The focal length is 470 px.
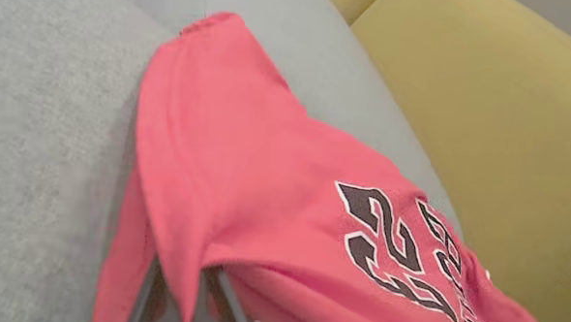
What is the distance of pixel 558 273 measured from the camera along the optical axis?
0.74m

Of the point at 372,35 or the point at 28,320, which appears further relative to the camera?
the point at 372,35

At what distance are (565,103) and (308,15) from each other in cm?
45.3

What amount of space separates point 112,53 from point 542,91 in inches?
35.35

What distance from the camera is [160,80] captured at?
211mm

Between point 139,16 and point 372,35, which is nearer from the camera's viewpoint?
point 139,16

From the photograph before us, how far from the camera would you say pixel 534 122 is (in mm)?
917

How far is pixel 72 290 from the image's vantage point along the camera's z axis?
0.384 ft

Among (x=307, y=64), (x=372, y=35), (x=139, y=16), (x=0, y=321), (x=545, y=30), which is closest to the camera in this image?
(x=0, y=321)

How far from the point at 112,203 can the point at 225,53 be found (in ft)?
0.54

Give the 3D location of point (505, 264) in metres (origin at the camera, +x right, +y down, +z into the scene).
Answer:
(0.331, 0.160, 0.786)

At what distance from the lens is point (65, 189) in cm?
13.9

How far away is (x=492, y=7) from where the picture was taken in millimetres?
1230

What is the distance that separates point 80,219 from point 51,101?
0.05 m

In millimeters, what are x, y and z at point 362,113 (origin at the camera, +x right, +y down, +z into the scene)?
(102, -62, 702)

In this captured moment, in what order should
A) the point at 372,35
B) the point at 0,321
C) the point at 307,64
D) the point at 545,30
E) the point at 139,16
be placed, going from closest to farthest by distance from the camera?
the point at 0,321, the point at 139,16, the point at 307,64, the point at 545,30, the point at 372,35

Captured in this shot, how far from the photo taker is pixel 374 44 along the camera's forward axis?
1466mm

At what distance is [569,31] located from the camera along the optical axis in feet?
4.69

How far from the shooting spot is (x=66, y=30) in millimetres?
207

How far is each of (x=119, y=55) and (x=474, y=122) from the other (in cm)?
89.3

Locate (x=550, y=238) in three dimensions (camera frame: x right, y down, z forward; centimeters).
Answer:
(38.1, 11.6, 76.8)

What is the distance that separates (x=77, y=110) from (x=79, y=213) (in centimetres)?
5.2
